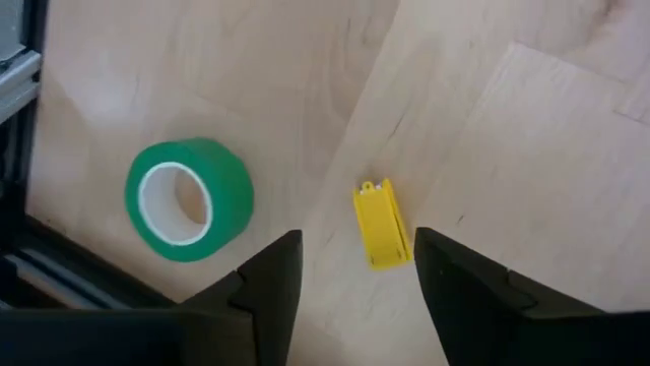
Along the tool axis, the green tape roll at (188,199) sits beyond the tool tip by 76 mm.
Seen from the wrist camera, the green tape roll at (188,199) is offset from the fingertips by 89 mm left.
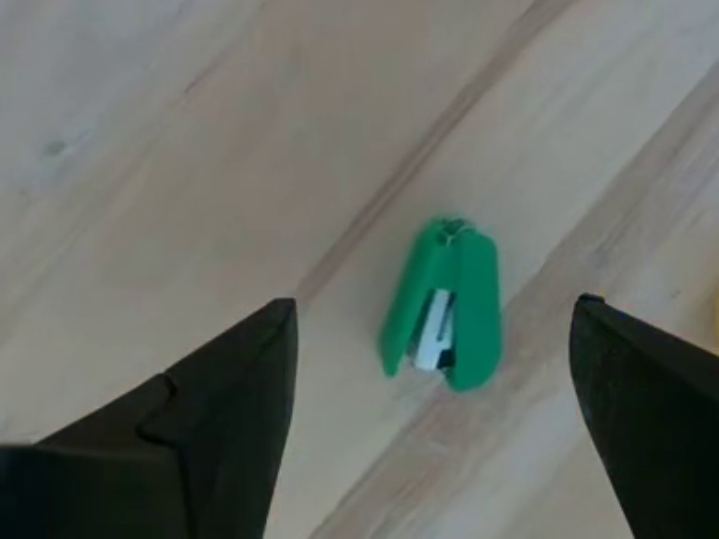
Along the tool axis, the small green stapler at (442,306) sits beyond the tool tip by 25 mm.
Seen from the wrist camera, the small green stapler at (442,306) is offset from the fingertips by 5 mm right.
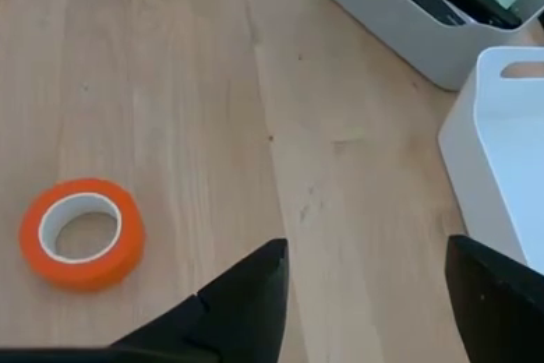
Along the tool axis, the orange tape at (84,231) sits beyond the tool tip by 149 mm.
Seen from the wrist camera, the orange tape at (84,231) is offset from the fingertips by 156 mm left.
